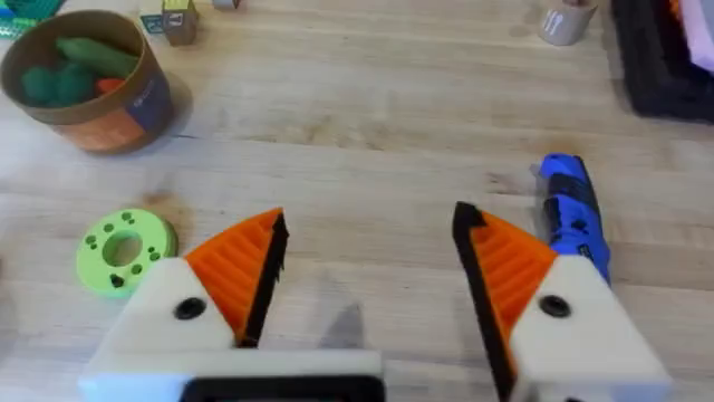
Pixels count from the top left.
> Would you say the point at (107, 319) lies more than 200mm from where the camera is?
Yes.
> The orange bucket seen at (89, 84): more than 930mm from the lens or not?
No.
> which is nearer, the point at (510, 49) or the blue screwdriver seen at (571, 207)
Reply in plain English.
Going with the blue screwdriver seen at (571, 207).
